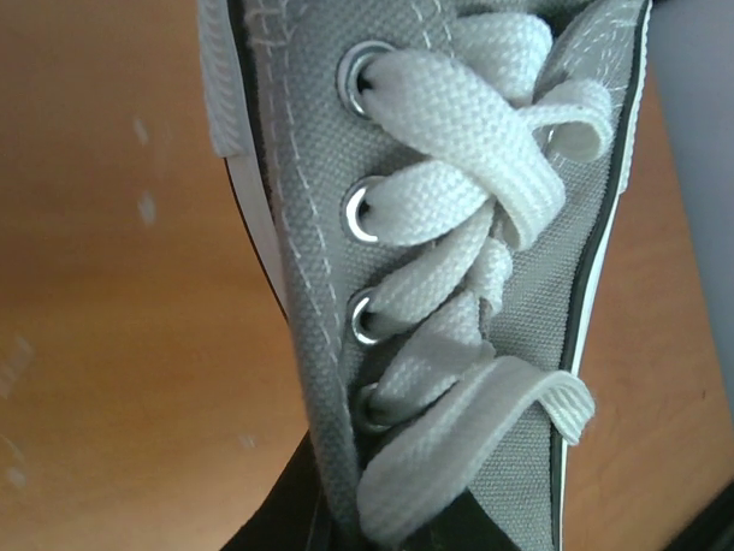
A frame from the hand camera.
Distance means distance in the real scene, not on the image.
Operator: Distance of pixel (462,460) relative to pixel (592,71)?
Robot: approximately 6.9 cm
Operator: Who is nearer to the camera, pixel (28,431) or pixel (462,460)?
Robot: pixel (462,460)
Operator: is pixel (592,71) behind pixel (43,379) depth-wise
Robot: no
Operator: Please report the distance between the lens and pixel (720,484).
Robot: approximately 54.7 cm
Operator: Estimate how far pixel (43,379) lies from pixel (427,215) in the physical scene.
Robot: approximately 19.0 cm
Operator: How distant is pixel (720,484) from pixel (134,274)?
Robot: approximately 66.7 cm
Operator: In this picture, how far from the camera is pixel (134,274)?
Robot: approximately 21.3 cm
